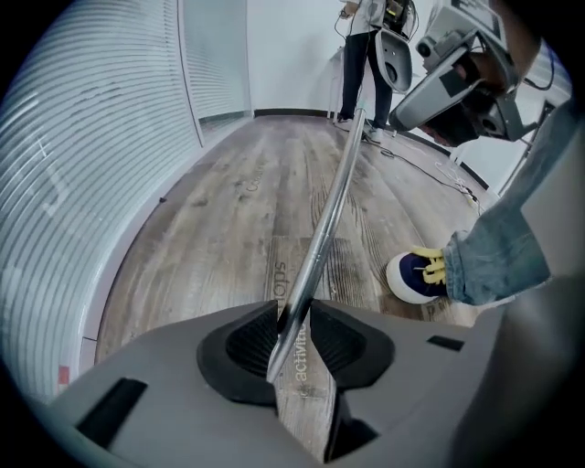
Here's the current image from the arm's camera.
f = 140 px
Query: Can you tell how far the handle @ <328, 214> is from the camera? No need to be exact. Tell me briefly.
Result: From where the picture was taken, the handle @ <328, 214> is about 11 cm away.
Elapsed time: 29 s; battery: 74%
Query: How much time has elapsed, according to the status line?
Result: 29 seconds
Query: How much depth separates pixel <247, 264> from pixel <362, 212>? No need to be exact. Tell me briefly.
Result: Taking pixel <247, 264> as the reference, pixel <362, 212> is farther away by 10 cm.
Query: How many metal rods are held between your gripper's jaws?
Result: There is one metal rod between the jaws.
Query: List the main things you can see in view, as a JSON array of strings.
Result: ["metal rod", "gripper jaws", "wood-look floor", "shoe", "jeans", "hand-held device", "person standing", "cable on the floor", "ribbed wall panel"]
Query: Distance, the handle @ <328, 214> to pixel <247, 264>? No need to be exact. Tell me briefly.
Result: The real-world distance between the handle @ <328, 214> and pixel <247, 264> is approximately 20 cm.
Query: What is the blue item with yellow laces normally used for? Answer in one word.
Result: Walking
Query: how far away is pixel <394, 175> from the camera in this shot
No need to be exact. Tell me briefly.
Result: From the lens, pixel <394, 175> is about 53 cm away.
